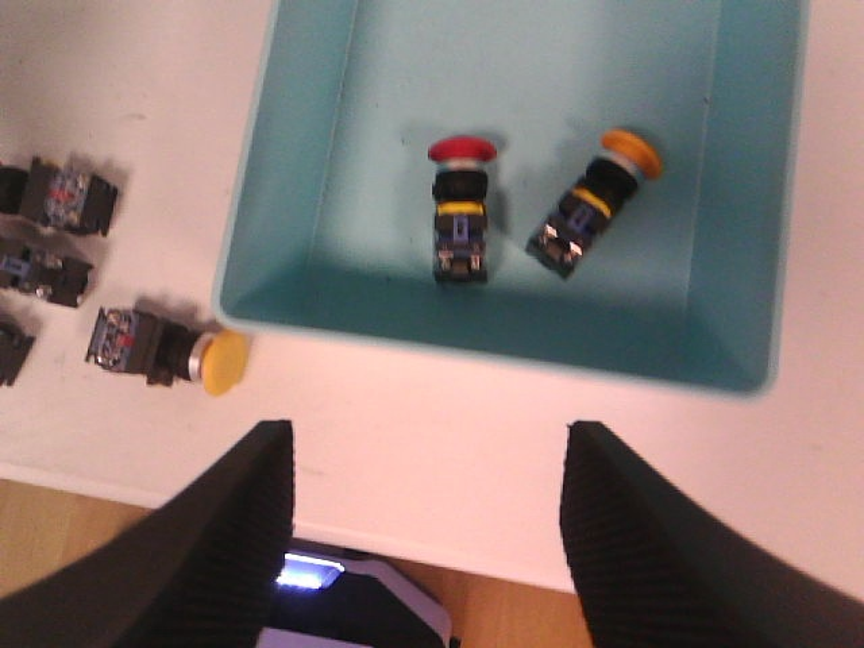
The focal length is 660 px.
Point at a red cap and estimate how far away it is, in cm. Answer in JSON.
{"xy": [481, 149], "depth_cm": 36.0}
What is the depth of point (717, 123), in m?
0.374
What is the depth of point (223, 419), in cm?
39.5
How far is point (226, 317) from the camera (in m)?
0.294
